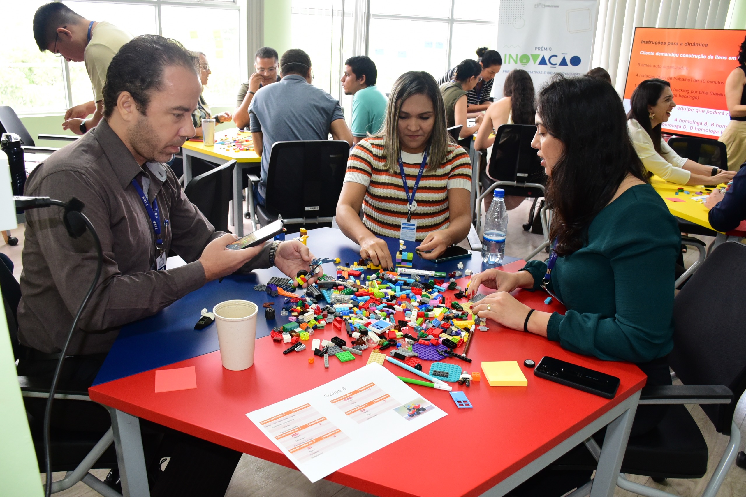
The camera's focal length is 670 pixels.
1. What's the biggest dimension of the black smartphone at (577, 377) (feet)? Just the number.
0.5
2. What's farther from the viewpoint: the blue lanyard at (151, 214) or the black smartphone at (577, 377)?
blue lanyard
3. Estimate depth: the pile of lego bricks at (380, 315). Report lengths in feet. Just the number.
4.8
